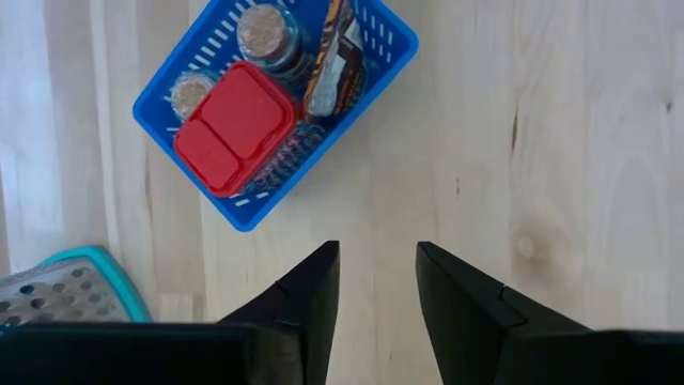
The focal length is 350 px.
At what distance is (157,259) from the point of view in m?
0.295

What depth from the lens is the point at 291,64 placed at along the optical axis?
0.212 metres

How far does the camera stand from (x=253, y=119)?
0.177m

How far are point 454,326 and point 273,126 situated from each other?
0.132m

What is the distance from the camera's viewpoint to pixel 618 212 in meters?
0.222

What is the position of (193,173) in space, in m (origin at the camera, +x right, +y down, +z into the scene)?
(-0.082, -0.012, 0.186)

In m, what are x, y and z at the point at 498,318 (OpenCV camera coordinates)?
(0.027, 0.022, 0.061)

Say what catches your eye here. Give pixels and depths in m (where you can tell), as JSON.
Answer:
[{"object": "blue basket", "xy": [368, 79]}, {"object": "red-lidded container", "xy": [234, 127], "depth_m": 0.179}]

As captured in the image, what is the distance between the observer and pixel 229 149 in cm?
18.1

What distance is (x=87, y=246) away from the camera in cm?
30.7

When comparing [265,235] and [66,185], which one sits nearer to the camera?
[265,235]

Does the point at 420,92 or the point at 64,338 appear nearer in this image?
the point at 64,338

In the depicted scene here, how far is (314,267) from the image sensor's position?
8.4 centimetres

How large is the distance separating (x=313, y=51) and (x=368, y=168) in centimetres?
8.8

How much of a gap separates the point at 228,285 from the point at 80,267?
0.126 meters

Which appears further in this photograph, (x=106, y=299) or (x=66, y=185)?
(x=66, y=185)

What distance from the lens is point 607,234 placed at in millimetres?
224

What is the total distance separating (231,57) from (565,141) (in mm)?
232
